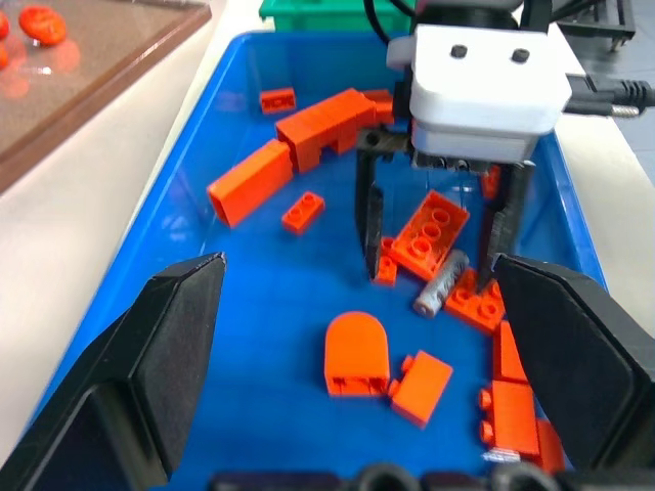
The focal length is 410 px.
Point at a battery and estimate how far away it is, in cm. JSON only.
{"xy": [435, 292], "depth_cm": 21.8}
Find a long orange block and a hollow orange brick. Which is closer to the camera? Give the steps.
Long orange block: pixel (422, 246), depth: about 23.4 cm
Hollow orange brick: pixel (310, 205), depth: about 26.6 cm
Compare the depths: 23.4 < 26.6
Closer: long orange block
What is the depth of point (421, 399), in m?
0.183
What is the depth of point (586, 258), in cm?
17.3
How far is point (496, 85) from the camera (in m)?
0.115
